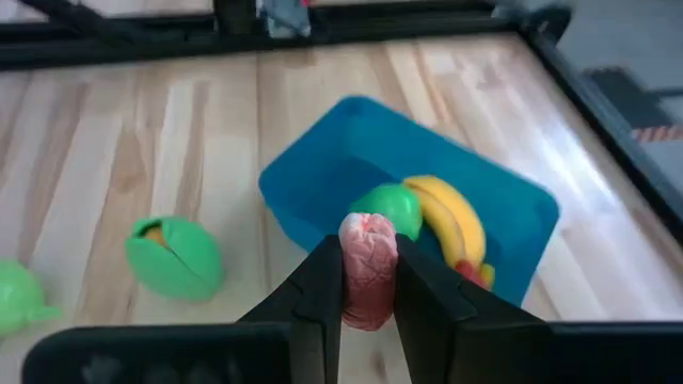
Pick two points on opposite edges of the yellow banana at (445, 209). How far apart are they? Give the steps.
True size ≈ 7.9 cm
Endpoints: (428, 176), (476, 266)
Size in pixels = √((476 − 428)² + (266 − 176)²) = 102 px
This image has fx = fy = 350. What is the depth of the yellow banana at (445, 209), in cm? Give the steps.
Distance = focal length × true size / size in pixels = 350 × 7.9 / 102 = 27.1 cm
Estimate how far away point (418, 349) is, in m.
0.082
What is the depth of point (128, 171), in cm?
32.8
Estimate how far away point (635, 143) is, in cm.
34.5
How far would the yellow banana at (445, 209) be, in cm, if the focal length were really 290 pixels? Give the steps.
Distance = focal length × true size / size in pixels = 290 × 7.9 / 102 = 22.5 cm
